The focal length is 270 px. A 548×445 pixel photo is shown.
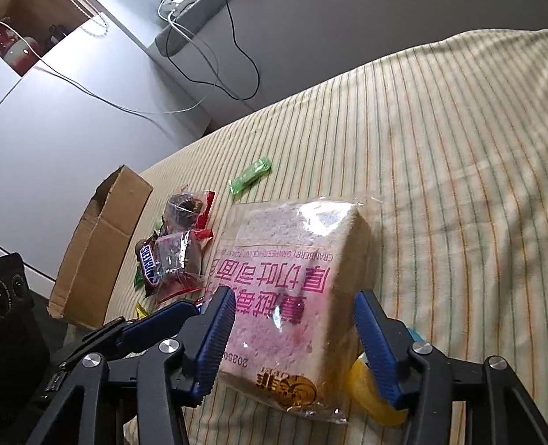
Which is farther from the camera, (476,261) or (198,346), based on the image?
(476,261)

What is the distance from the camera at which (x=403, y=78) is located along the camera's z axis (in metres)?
0.204

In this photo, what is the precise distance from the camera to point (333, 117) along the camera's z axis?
233 millimetres

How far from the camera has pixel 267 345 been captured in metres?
0.112

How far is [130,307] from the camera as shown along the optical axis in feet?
0.897

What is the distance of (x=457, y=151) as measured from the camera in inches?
5.59

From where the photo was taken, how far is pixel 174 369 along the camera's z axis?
0.070 metres

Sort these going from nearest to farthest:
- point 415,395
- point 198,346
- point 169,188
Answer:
point 415,395 < point 198,346 < point 169,188

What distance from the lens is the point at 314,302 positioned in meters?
0.114

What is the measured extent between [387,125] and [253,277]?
153mm

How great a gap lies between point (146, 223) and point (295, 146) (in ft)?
0.815

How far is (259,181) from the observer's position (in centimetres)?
25.1

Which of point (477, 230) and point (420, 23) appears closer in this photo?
point (477, 230)

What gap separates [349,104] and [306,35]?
0.410 m

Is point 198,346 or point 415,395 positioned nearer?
point 415,395

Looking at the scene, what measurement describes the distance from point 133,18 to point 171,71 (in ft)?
0.752

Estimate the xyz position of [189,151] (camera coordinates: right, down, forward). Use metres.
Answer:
(-0.132, -0.109, 0.399)

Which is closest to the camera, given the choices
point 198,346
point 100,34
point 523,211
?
point 198,346

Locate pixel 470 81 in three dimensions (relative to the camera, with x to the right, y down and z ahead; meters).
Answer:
(0.157, -0.116, 0.156)

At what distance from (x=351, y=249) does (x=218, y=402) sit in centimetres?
13.5

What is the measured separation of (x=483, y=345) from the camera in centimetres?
8.5

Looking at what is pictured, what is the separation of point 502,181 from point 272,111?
0.258 m

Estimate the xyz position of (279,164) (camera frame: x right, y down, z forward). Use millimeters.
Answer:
(5, -53, 247)
